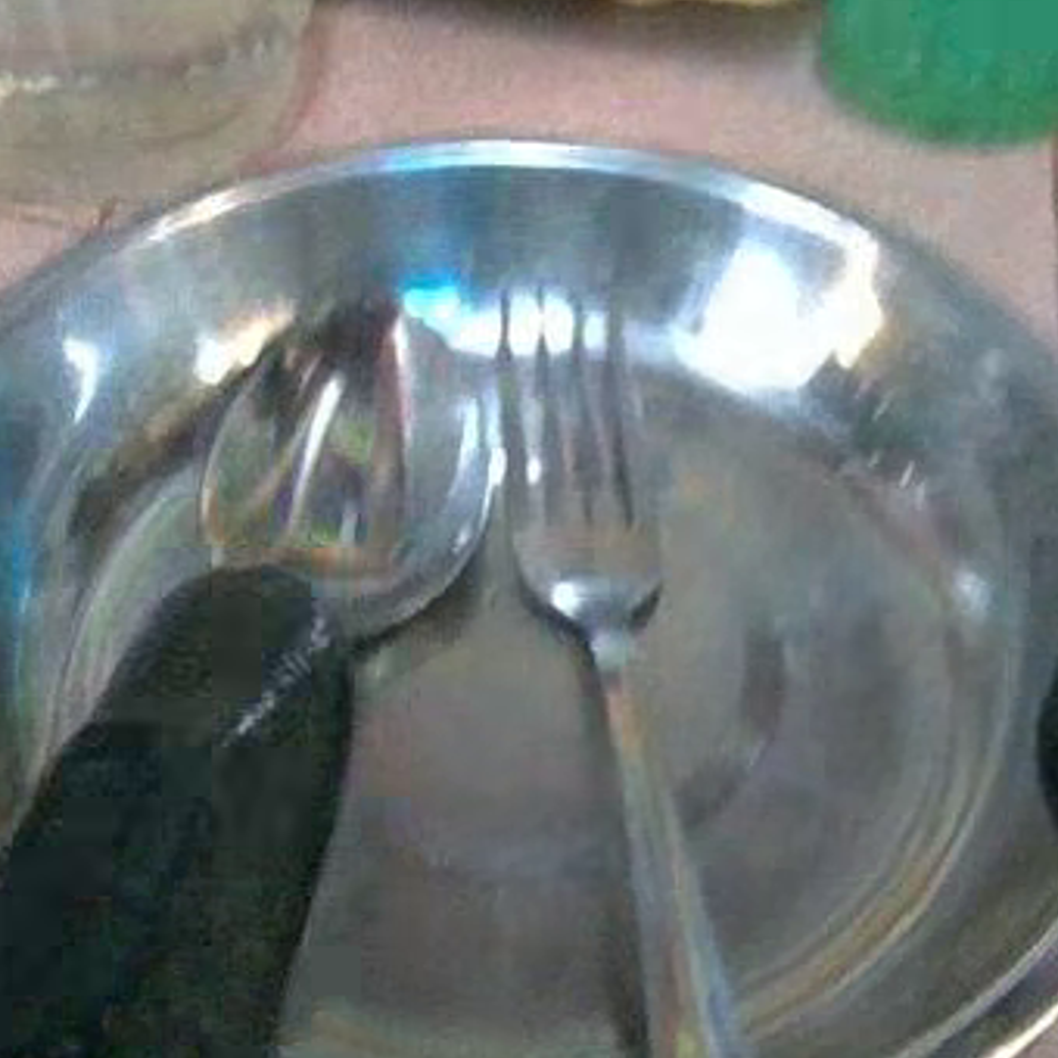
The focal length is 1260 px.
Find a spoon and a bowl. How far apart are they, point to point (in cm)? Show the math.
Spoon: pixel (287, 471), depth ~ 17.8 cm
Bowl: pixel (903, 502), depth ~ 18.8 cm
Difference across the image ~ 9.0 cm
Depth difference = 18.8 - 17.8 = 1.0 cm
Straight-line distance = sqrt(difference across the image**2 + depth difference**2) = sqrt(9.0**2 + 1.0**2) = 9.1 cm
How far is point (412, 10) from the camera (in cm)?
28.3
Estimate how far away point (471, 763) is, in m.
0.164
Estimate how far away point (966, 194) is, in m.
0.256
